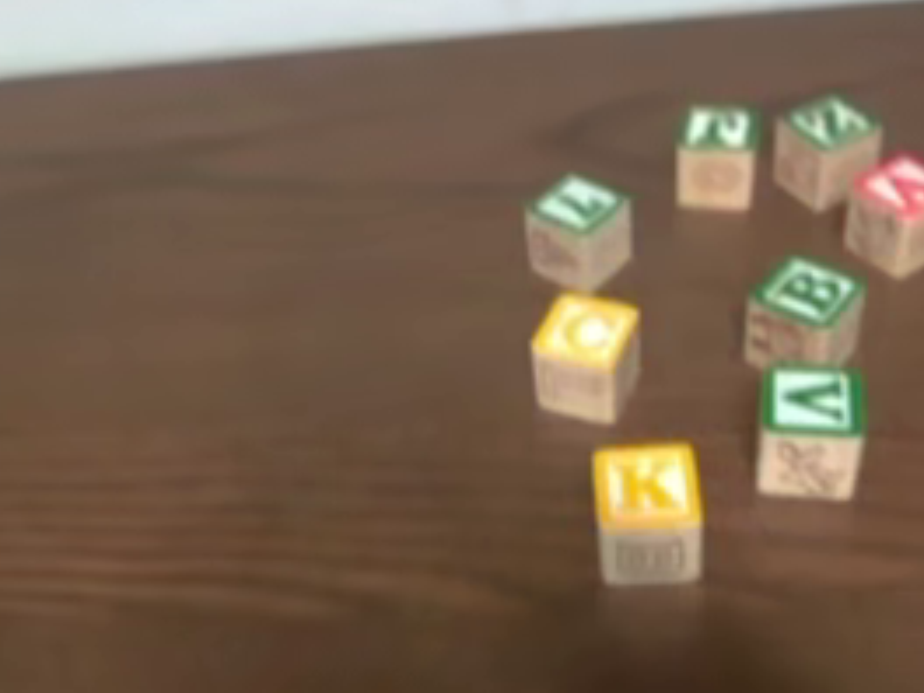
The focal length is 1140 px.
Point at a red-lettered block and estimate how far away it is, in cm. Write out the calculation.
Location: (904, 211)
Endpoints: (887, 270), (917, 162)
Size in pixels = √((917 - 887)² + (270 - 162)²) = 112 px
Actual size ≈ 4.2 cm
Distance = focal length · actual size / size in pixels = 1140 · 4.2 / 112 = 42.8 cm
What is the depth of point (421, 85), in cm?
57.1
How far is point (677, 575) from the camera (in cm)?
34.8
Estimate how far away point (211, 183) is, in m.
0.534
